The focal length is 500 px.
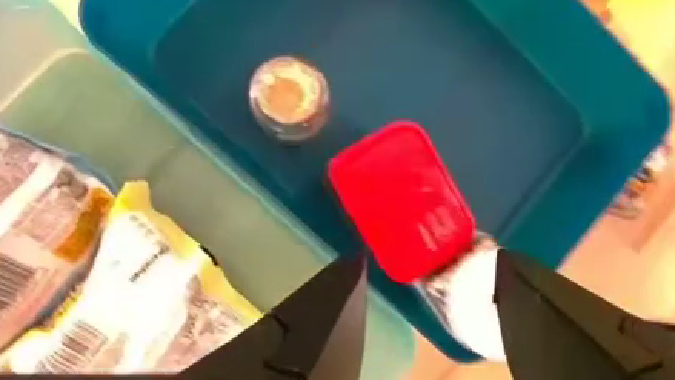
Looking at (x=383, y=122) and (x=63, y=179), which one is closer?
(x=63, y=179)

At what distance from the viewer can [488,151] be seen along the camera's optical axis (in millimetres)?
310

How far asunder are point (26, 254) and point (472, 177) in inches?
9.53

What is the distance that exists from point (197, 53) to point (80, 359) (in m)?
0.169

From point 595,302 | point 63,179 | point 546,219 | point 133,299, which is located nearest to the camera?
point 595,302

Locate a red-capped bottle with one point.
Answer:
(402, 200)

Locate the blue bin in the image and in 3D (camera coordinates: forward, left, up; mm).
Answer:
(511, 70), at (310, -112, 77)

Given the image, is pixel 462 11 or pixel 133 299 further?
pixel 462 11

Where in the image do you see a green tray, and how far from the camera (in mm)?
[77,116], 291 mm

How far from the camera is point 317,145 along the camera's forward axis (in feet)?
0.985

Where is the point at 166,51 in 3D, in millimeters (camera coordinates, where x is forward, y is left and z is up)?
(293, 96, 79)

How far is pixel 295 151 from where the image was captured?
299 millimetres

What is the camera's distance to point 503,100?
310 millimetres

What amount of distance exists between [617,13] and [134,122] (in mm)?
316

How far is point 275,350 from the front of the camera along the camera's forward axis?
2.55 inches

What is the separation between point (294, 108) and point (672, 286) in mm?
287

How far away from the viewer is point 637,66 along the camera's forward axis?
0.815ft

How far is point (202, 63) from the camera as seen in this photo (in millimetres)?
295

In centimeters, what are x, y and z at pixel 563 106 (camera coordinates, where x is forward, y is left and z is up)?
(31.3, -14.9, 5.5)

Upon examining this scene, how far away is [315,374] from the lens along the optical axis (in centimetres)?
6.2
